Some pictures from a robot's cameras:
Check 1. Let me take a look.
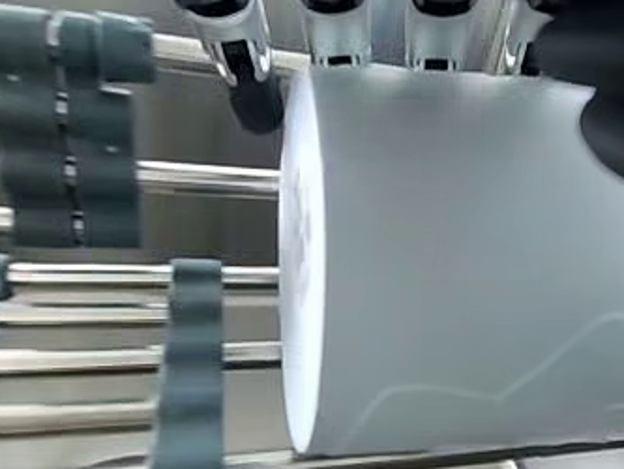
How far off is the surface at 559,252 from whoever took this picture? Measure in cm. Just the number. 9.3
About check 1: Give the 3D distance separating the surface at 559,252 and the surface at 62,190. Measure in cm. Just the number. 11.7
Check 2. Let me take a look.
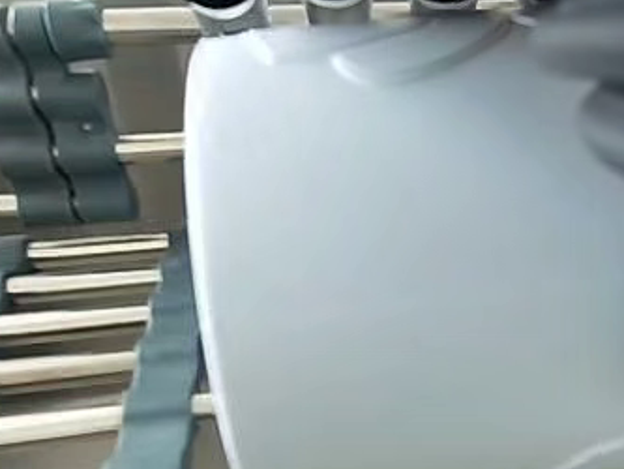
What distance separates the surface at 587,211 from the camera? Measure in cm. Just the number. 8.0
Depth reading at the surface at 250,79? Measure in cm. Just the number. 8.9
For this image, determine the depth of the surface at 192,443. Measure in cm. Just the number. 10.6
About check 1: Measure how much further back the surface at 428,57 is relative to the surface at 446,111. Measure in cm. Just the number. 5.4
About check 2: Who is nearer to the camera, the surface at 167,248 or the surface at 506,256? surface at 506,256
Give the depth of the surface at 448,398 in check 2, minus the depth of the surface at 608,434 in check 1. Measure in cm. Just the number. -2.2
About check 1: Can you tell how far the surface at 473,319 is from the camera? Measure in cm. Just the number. 9.1
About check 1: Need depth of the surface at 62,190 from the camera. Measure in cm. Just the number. 15.5
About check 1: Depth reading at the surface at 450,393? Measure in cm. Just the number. 9.5
